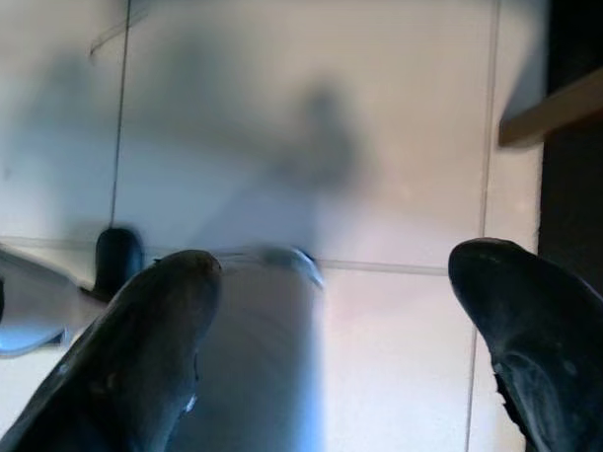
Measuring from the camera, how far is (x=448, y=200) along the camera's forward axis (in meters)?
0.612

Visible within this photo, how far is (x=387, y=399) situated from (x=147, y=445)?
0.610 metres

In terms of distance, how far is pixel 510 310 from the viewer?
77 millimetres

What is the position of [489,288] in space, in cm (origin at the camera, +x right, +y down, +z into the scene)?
(4.0, 1.3, 8.4)

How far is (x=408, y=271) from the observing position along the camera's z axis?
61.4cm

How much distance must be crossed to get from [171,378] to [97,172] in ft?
2.010

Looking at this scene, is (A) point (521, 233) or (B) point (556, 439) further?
(A) point (521, 233)

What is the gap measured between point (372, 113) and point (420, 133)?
0.082 metres

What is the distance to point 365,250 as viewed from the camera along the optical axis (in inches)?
23.86

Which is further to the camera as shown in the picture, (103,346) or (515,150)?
(515,150)

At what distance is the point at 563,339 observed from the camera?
6.4 centimetres

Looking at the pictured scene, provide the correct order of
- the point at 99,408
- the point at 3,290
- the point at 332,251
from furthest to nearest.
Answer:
the point at 332,251
the point at 3,290
the point at 99,408

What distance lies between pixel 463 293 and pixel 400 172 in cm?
53.6

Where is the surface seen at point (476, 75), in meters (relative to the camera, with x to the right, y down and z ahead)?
(0.277, -0.238, 0.624)

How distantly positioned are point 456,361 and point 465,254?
590 mm

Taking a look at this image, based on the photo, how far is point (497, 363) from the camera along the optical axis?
0.265 ft

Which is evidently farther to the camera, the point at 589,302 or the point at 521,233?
the point at 521,233

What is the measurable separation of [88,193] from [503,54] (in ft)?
2.232

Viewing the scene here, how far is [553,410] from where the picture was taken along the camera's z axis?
0.217ft

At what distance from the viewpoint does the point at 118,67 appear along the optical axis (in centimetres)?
61.1

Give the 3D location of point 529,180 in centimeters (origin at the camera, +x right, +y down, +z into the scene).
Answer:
(35.3, -7.1, 60.9)

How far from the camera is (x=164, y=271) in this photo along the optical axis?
0.082m

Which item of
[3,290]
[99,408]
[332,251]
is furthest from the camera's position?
[332,251]
